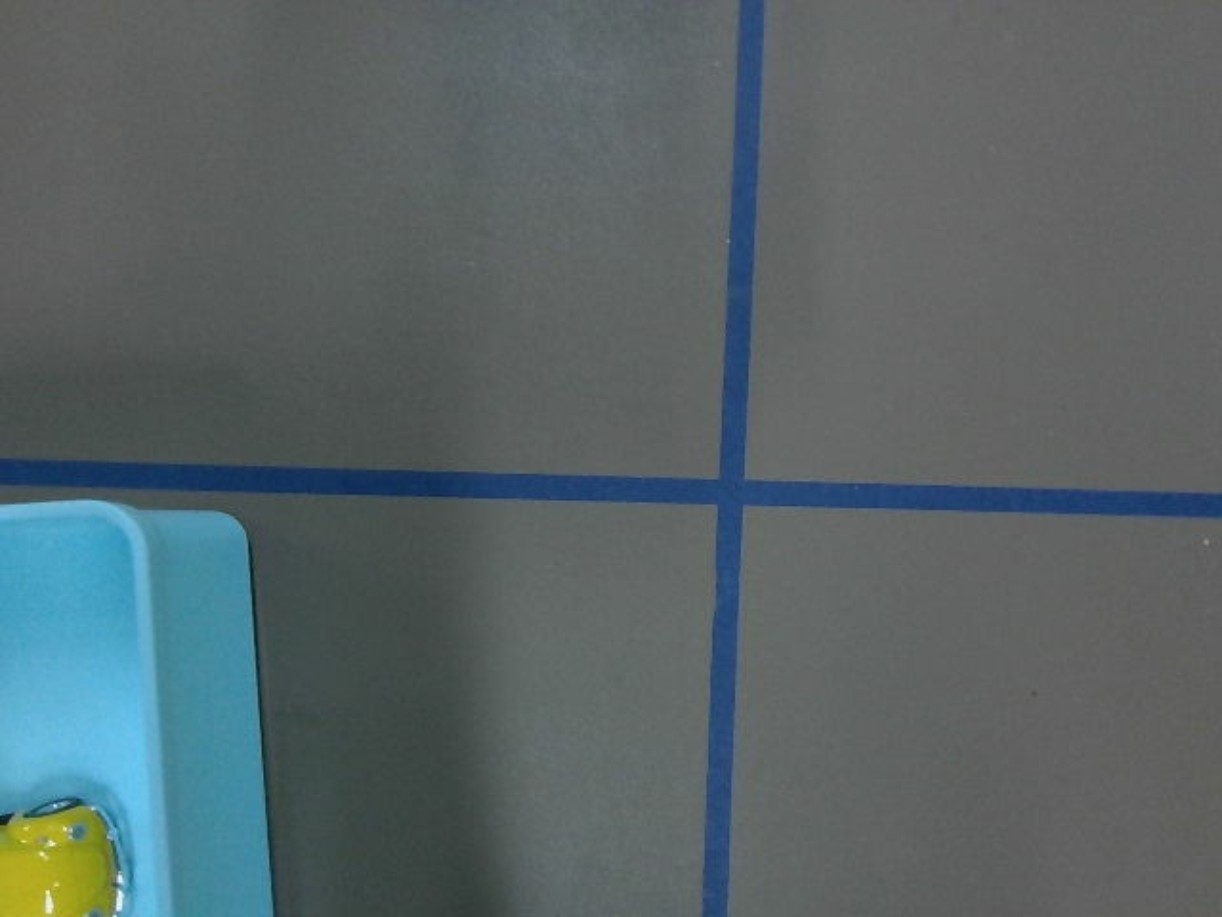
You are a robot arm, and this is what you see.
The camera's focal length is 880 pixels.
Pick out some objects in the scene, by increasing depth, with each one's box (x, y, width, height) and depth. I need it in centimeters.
- yellow toy: [0, 799, 124, 118]; 31.2 cm
- light blue plastic bin: [0, 501, 273, 416]; 33.9 cm

